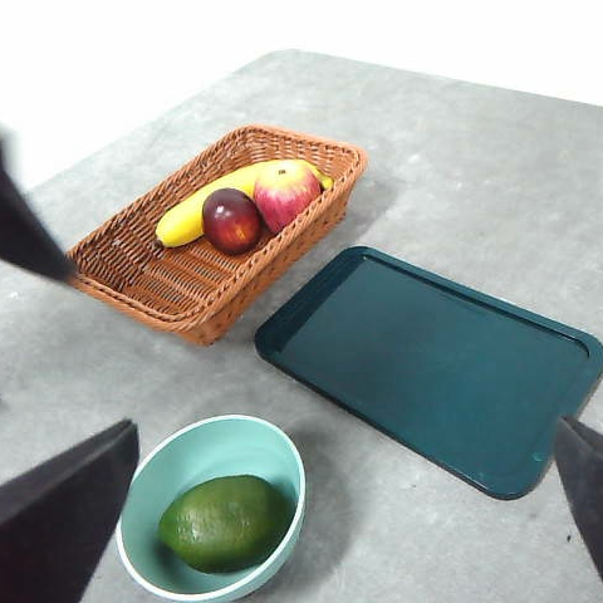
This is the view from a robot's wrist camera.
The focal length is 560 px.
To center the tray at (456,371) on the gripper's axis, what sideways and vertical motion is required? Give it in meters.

To line the gripper up with the tray at (456,371) in its own frame, it should move 0.090 m right and 0.148 m down.

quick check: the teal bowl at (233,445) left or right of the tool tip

To center on the teal bowl at (233,445), the arm must translate left.

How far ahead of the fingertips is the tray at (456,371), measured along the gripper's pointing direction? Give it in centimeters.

Projected onto the approach axis, the distance from the fingertips to the tray at (456,371) comes to 30.3 cm.

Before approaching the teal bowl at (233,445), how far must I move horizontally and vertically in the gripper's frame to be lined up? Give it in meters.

The in-plane displacement from the gripper axis to the teal bowl at (233,445) amounts to 0.081 m left and 0.171 m down.

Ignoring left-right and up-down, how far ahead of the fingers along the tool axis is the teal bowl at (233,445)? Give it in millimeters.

The forward distance from the fingertips along the gripper's axis to the teal bowl at (233,445) is 236 mm.

